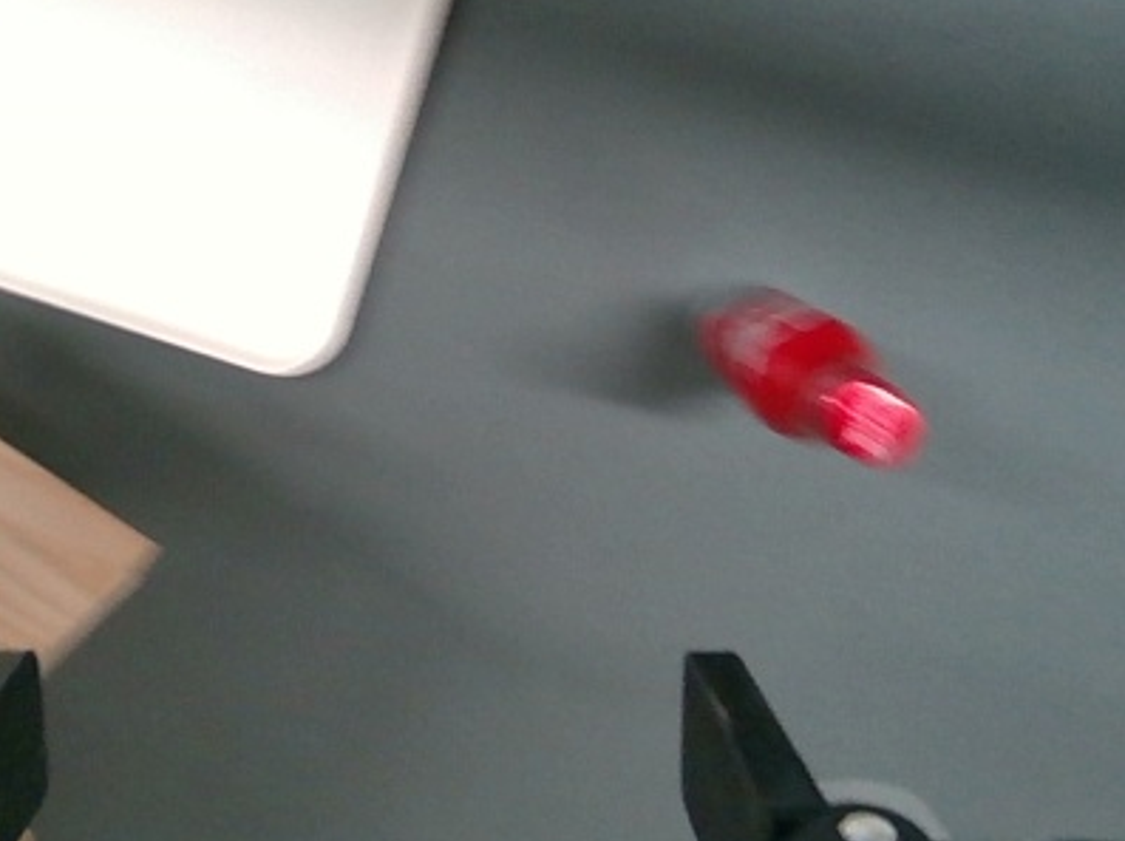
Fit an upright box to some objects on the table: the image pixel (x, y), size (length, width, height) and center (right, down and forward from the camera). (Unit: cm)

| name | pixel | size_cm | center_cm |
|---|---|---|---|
| red bottle | [806, 372] | [4.9, 4.5, 17.3] | [9.6, -2.7, 47.9] |

